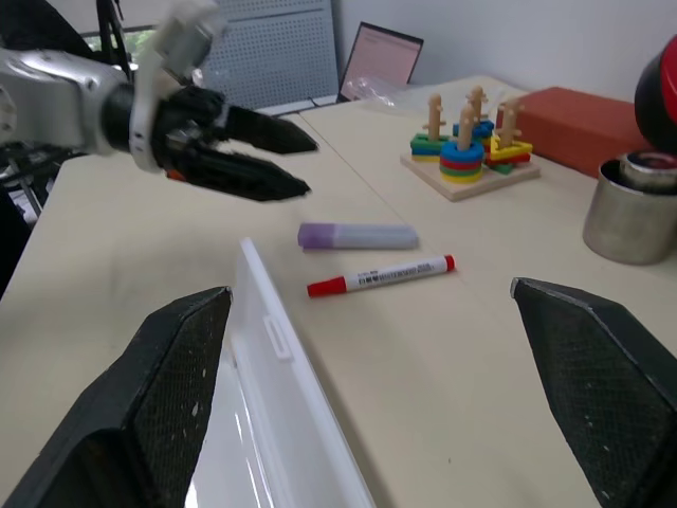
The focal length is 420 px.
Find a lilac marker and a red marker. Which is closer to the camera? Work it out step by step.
Lilac marker: pixel (315, 235), depth ~ 40.4 cm
Red marker: pixel (438, 265), depth ~ 36.6 cm
Depths: 36.6 < 40.4
Answer: red marker
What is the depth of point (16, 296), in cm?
38.7
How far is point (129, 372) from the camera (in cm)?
6.4
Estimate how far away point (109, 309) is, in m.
0.363
